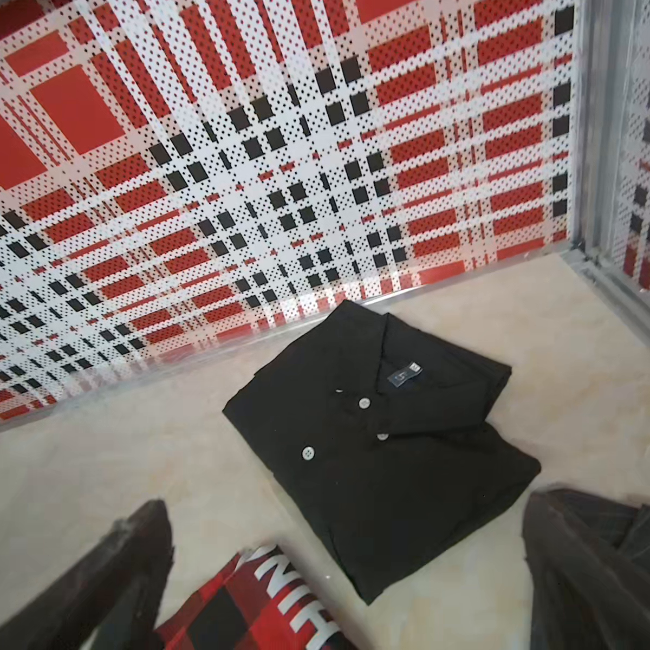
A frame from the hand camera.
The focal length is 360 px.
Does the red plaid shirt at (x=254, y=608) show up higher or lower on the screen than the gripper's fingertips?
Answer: The red plaid shirt at (x=254, y=608) is lower in the frame.
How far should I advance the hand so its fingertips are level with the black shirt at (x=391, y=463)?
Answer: About 19.3 cm.
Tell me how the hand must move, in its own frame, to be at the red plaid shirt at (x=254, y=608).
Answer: It's 6.9 cm left, 22.5 cm down and 9.7 cm forward.
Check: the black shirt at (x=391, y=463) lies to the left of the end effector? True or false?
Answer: False.
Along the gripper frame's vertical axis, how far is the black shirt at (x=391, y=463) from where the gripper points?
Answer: The up/down offset of the black shirt at (x=391, y=463) from the tool axis, in gripper coordinates, is 18.2 cm down.
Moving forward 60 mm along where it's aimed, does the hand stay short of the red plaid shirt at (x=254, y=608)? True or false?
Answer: True.
